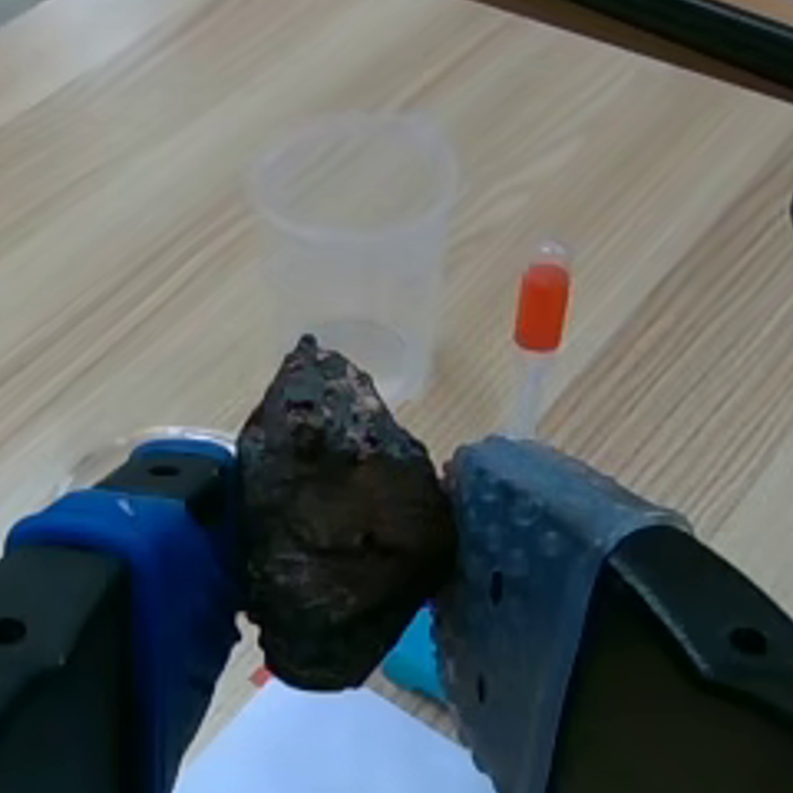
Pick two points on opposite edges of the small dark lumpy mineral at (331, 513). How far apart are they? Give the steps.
Physical size ≈ 2.2 cm
Opposite edges: (241, 517), (446, 508)
Size in pixels = √((446 − 241)² + (517 − 508)²) = 205 px
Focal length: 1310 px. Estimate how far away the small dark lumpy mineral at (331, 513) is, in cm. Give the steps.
Distance from the camera = focal length × physical size ÷ size in pixels = 1310 × 2.2 ÷ 205 = 14.1 cm
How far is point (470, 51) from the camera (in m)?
0.68
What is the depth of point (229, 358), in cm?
53.6
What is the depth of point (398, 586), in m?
0.14
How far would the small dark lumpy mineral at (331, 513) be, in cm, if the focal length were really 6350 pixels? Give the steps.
Distance from the camera = focal length × physical size ÷ size in pixels = 6350 × 2.2 ÷ 205 = 68.1 cm
